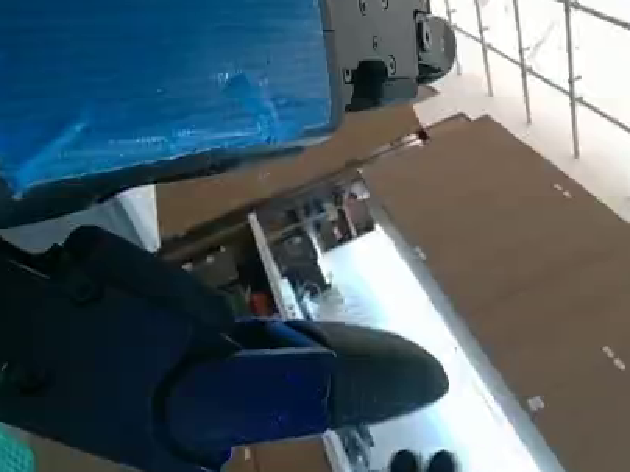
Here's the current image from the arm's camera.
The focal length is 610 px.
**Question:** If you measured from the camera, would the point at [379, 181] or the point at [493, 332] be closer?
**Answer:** the point at [493, 332]

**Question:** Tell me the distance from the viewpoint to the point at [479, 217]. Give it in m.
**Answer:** 3.16 meters

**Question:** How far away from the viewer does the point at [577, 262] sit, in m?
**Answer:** 2.66 meters

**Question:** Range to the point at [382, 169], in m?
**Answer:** 3.87 meters

